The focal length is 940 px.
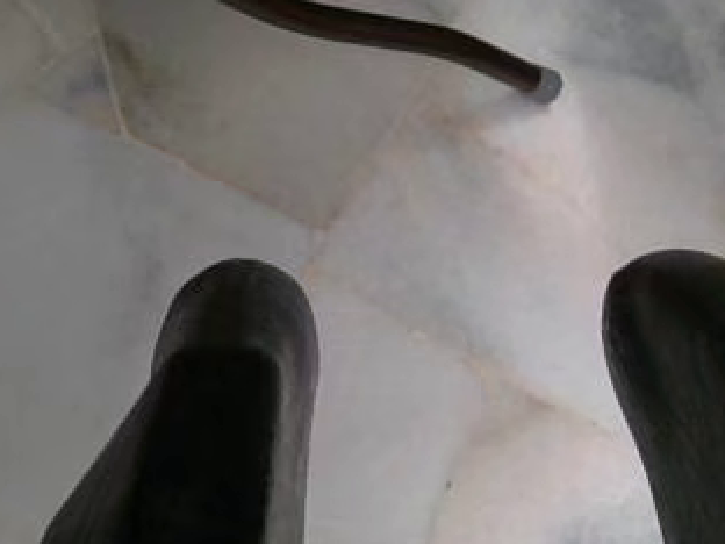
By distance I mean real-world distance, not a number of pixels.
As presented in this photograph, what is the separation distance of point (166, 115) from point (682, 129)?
402 millimetres

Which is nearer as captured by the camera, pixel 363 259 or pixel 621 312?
pixel 621 312

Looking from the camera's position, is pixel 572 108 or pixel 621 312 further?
pixel 572 108

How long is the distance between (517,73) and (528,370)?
0.218 m

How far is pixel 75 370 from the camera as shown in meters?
0.660

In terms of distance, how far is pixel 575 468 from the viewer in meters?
0.666

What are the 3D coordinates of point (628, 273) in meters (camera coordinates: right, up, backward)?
(0.029, 0.000, -0.102)

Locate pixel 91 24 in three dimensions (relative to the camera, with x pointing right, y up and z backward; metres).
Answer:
(-0.212, 0.193, -0.730)

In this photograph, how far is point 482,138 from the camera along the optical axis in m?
0.726

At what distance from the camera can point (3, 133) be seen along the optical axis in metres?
0.702

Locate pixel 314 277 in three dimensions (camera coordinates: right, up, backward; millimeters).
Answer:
(-35, -5, -689)

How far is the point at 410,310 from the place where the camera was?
688 mm

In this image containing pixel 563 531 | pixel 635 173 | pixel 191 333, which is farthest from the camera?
pixel 635 173

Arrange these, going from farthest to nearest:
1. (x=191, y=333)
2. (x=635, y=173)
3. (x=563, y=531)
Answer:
(x=635, y=173), (x=563, y=531), (x=191, y=333)

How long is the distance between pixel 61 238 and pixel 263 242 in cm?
14.9

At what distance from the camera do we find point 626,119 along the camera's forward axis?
2.434ft

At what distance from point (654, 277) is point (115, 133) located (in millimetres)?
657

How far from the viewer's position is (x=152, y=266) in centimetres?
68.3

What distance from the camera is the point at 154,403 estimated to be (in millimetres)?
74

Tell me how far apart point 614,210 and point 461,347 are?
0.530 feet

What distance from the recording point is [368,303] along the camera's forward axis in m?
0.687

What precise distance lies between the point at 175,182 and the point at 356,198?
13.6 centimetres

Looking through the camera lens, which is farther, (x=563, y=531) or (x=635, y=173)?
(x=635, y=173)
